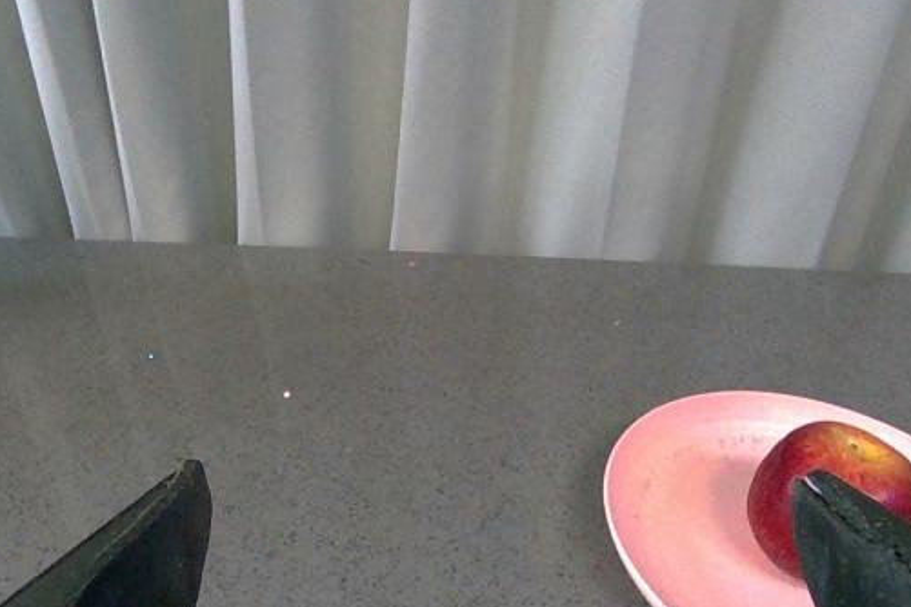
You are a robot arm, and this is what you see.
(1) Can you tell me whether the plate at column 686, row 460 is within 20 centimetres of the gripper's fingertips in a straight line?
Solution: nope
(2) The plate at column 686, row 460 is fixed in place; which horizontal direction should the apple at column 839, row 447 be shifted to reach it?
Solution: left
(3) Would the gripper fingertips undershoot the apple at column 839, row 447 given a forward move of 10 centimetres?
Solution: yep
